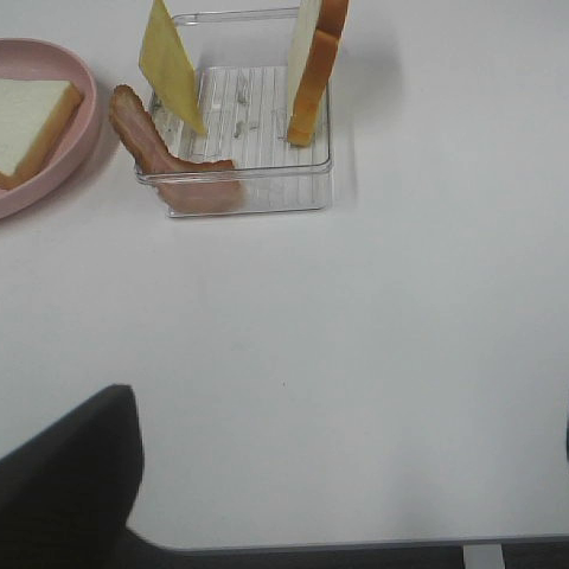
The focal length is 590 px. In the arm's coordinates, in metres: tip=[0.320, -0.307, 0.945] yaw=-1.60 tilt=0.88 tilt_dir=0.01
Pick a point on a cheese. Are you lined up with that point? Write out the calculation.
Cheese: at (171, 66)
Going straight down, the gripper lands at: (353, 528)
Offset right in the image ≈ -0.139 m
Offset up in the image ≈ 0.333 m
Image right, in the arm's axes = (cos(yaw), sin(yaw)) = (cos(-1.60), sin(-1.60)) = (-0.029, -1.000)
Image up, in the arm's axes = (-sin(yaw), cos(yaw)) = (1.000, -0.029)
Move = offset right × image right + offset up × image up = -0.139 × (-0.029, -1.000) + 0.333 × (1.000, -0.029) = (0.337, 0.129) m
New position = tip + move = (0.320, -0.307) + (0.337, 0.129) = (0.657, -0.178) m
Length of the move = √(0.337² + 0.129²) = 0.361 m
Lined up (within 0.02 m)? 0.361 ≥ 0.02, so no
